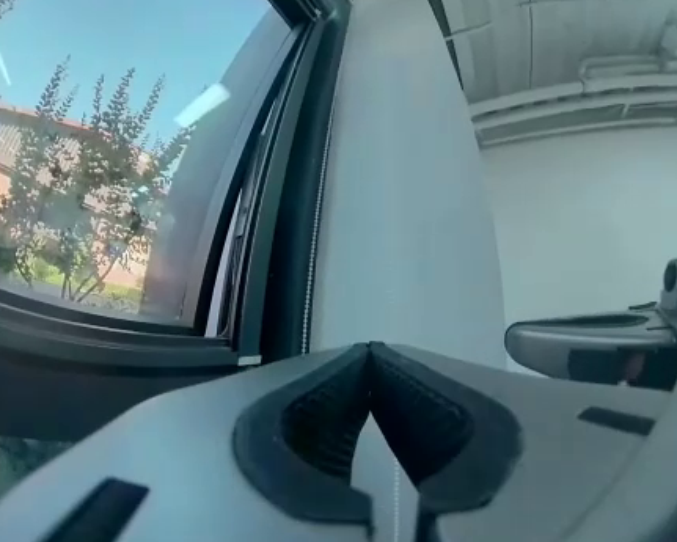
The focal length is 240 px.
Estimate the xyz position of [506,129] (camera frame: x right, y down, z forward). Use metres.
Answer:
(1.318, -1.079, 1.373)

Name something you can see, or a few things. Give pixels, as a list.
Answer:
- chain (311, 272)

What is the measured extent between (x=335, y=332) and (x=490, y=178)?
1905 mm

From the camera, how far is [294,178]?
0.339 metres

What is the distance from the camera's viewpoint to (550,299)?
120.2 centimetres

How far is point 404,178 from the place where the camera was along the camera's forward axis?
276 mm

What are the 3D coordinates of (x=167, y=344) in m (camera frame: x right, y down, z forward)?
(-0.164, 0.075, 0.205)

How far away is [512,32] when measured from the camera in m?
0.816

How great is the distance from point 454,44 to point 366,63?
1.248 metres

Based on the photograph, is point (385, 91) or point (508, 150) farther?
point (508, 150)

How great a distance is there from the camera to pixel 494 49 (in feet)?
3.240

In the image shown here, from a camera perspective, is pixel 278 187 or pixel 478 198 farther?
pixel 278 187

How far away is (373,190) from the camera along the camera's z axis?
30.2 cm

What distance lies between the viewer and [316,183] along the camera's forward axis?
335mm

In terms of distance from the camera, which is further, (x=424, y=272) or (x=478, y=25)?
(x=478, y=25)

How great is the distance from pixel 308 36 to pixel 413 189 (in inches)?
17.99

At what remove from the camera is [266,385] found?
75 millimetres

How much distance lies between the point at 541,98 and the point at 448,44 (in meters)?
0.730
